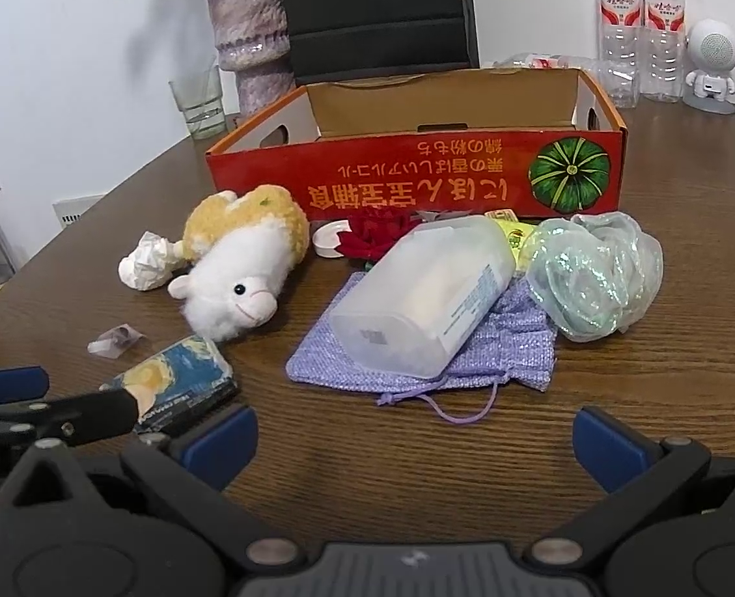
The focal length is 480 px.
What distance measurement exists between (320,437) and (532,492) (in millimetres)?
103

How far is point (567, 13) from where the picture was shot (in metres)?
0.57

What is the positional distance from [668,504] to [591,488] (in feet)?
0.43

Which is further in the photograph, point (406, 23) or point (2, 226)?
point (2, 226)

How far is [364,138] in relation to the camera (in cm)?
34.5

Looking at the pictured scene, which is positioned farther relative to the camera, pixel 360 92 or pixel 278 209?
pixel 360 92

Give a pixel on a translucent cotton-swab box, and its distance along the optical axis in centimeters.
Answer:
[422,295], 22.9 centimeters

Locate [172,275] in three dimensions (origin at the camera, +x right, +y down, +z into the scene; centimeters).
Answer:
(-16.4, -1.9, 38.5)

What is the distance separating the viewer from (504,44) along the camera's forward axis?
2.094 feet

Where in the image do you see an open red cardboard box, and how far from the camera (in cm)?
(416, 181), 35.7 cm

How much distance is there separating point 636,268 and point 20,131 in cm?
154.0

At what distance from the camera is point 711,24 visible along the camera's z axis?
45.5cm

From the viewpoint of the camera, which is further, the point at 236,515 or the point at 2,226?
the point at 2,226

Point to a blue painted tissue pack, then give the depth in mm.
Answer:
(181, 379), 259 mm

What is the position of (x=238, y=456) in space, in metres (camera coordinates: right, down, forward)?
(-0.033, 0.040, 0.117)

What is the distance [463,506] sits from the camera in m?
0.19

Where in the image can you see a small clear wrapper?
[116,340]

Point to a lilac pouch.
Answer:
[481,353]

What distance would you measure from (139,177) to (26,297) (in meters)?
0.28

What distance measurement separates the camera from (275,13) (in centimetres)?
62.8

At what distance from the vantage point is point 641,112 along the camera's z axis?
0.52 m

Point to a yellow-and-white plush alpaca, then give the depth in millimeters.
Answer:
(240,275), 284 millimeters

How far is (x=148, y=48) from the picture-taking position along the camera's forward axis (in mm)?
827
